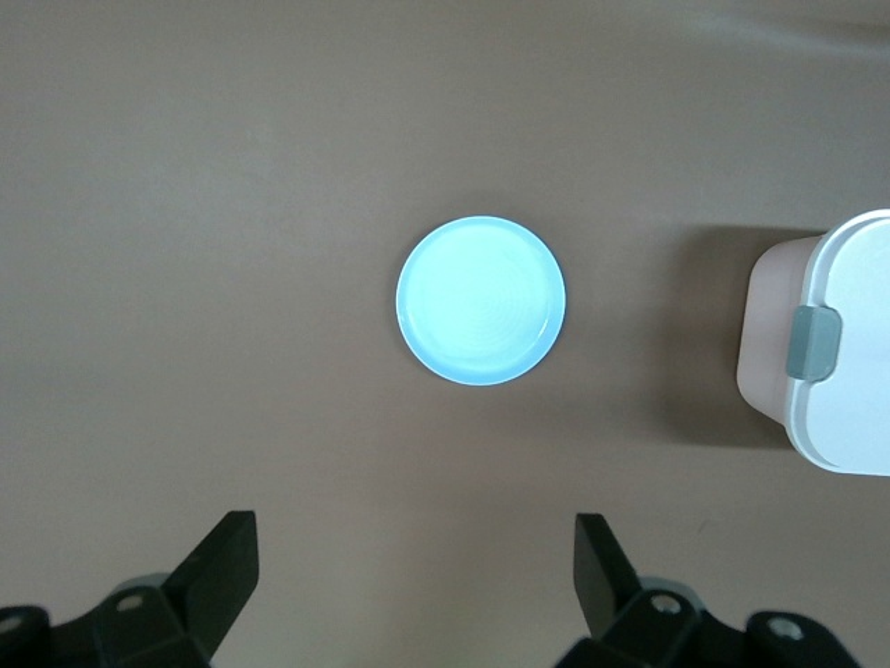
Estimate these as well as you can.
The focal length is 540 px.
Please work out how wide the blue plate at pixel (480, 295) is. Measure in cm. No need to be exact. About 19 centimeters.
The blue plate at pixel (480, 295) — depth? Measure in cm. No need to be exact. It's roughly 61 centimeters from the lens.
